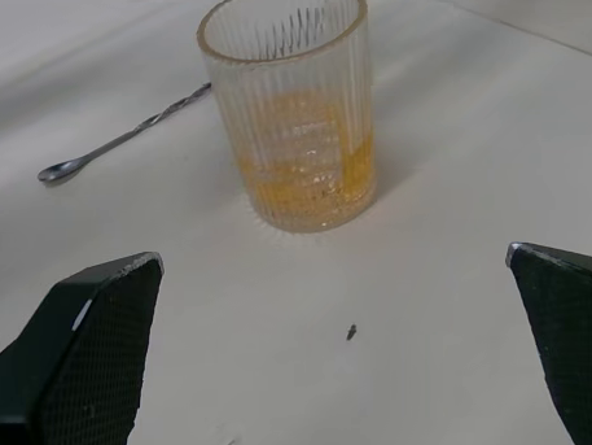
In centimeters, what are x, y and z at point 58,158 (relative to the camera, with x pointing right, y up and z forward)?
(-14.8, 4.0, 31.4)

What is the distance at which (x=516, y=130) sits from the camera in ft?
0.879

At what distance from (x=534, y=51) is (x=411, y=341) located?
0.695ft

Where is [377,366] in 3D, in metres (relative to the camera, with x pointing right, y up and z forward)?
(0.031, -0.055, 0.195)

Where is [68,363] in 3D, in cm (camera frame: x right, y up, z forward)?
(-2.8, -1.8, 6.2)

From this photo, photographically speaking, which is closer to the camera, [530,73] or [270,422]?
[270,422]

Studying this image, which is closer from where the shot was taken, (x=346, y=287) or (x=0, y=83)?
(x=346, y=287)

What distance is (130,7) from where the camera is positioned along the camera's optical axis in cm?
44.0

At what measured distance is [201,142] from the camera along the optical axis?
0.996 feet

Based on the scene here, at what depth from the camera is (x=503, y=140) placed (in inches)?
10.42

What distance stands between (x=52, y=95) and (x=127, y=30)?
8.9 cm

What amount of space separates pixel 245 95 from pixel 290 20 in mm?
60

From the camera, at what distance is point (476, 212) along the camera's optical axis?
237mm

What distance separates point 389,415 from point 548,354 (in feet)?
0.333

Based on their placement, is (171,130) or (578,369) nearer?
(578,369)

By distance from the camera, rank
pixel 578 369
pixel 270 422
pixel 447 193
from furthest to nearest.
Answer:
pixel 447 193
pixel 270 422
pixel 578 369

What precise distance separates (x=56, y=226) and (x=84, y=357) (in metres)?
0.232

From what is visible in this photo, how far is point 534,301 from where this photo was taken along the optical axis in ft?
0.317

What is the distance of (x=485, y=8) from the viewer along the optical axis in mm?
351

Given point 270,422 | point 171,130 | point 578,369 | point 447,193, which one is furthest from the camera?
point 171,130

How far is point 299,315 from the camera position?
21.6cm

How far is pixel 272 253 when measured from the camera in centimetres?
24.2

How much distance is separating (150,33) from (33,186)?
0.559 feet
